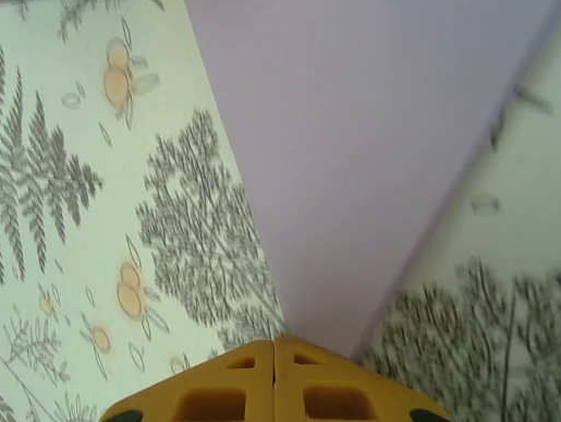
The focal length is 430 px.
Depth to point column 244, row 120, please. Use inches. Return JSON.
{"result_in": 3.5}
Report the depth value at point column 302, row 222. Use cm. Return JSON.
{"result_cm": 8.6}
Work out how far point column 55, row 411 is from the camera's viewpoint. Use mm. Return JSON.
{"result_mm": 166}
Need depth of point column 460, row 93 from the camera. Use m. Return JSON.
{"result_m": 0.066}
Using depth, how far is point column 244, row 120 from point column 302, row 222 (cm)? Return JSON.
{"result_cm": 2.5}
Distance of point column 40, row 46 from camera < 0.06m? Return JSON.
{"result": false}
